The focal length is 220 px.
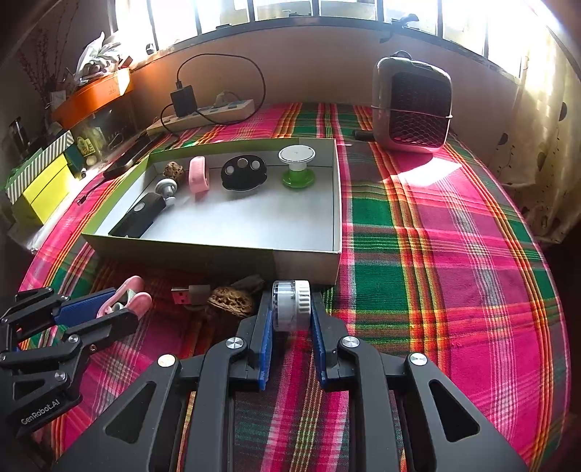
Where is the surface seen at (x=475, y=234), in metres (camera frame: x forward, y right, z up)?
(0.163, 0.183, 0.009)

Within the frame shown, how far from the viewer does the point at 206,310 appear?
120 millimetres

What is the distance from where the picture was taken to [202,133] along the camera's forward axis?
34.9 centimetres

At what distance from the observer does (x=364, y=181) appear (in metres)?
0.218

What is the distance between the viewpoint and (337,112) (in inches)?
15.06

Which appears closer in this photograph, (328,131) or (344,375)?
(344,375)

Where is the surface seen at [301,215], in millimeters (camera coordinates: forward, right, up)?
(189, 11, 24)

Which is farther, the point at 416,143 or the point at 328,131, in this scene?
the point at 328,131

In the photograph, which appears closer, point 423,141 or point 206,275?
point 206,275

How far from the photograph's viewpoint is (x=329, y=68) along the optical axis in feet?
1.211

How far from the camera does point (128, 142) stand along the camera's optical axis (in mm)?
453

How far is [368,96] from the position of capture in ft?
1.321

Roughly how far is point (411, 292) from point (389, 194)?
4.24 inches

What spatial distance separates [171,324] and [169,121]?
46.1 cm

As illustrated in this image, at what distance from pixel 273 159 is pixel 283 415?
0.232 metres

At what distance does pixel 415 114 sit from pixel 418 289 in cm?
21.8

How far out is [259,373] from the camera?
0.224ft

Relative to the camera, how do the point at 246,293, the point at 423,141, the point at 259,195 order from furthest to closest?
1. the point at 423,141
2. the point at 259,195
3. the point at 246,293

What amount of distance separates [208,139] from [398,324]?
1.182 ft

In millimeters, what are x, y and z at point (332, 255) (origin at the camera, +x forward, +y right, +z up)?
(120, 24, -7)

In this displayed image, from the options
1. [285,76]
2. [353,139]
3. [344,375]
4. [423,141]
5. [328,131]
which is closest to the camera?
[344,375]

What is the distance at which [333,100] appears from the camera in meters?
0.428

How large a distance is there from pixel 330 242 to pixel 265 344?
0.341ft
